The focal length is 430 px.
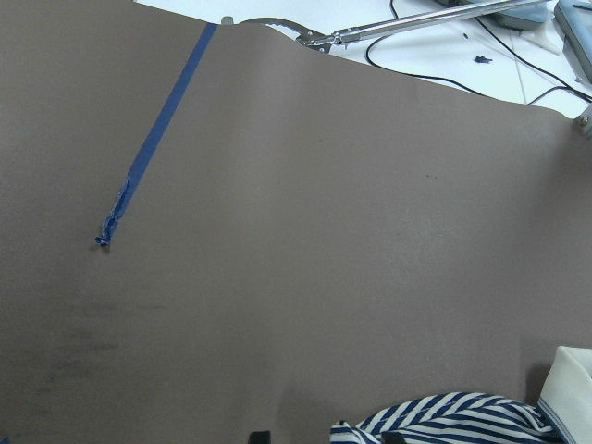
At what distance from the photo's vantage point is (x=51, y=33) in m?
0.35

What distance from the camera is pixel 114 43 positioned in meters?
0.36

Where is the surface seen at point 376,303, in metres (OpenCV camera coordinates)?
(0.051, 0.051, 0.274)

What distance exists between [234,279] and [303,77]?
209 millimetres

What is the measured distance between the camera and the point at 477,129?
1.281 feet

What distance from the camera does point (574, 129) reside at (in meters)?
0.41

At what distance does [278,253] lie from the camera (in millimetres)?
281

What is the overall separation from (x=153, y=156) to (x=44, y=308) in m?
0.12

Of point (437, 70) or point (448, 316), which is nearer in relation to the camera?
point (448, 316)

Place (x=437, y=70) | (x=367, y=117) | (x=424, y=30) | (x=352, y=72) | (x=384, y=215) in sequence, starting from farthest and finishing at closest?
(x=424, y=30) → (x=437, y=70) → (x=352, y=72) → (x=367, y=117) → (x=384, y=215)

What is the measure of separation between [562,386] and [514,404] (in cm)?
3.1

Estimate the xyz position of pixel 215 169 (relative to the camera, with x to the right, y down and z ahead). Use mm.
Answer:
(-58, -39, 309)

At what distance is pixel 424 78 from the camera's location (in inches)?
23.73

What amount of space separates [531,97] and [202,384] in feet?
2.03

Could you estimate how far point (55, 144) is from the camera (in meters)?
0.30

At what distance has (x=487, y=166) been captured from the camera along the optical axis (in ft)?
1.20

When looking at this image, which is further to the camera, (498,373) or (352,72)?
(352,72)

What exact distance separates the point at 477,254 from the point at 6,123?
0.34 m

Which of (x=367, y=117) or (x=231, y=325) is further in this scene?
(x=367, y=117)

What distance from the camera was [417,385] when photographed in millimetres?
250

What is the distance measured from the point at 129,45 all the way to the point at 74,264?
20.9cm

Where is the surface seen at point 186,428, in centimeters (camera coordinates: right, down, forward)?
(-5.5, 10.3, 21.6)

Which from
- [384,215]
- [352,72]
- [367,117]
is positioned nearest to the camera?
[384,215]
